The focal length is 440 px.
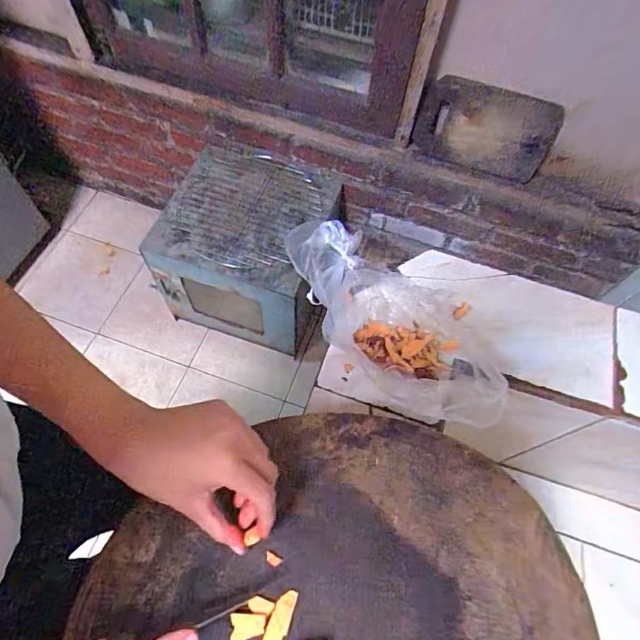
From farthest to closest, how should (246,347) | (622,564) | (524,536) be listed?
1. (246,347)
2. (622,564)
3. (524,536)

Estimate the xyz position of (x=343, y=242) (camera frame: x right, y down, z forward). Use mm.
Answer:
(28, -91, 516)

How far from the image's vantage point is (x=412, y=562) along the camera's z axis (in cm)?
33.0

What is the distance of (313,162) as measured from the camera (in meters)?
1.173

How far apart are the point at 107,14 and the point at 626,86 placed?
3.834 ft

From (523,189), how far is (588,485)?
71.4cm

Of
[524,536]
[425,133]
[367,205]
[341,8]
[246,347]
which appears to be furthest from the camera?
[246,347]

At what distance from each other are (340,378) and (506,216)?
88.9 cm

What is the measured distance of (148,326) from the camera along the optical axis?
1380 millimetres

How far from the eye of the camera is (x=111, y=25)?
40.98 inches

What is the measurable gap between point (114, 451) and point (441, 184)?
1.045 metres

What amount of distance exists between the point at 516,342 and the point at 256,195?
0.830 meters

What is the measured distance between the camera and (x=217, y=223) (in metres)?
1.077

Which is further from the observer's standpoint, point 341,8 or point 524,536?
point 341,8

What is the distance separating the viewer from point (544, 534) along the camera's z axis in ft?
1.138

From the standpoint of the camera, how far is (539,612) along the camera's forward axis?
0.322 meters

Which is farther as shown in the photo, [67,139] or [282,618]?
[67,139]

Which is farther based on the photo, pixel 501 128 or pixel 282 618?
pixel 501 128

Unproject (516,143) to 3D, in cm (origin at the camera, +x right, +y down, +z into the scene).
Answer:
(45.0, -40.4, 100.3)

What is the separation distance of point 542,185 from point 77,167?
1390 millimetres

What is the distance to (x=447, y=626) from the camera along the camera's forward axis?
0.313m

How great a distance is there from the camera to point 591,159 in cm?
101.9

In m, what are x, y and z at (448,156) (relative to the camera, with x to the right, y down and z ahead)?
(0.312, -0.398, 1.066)
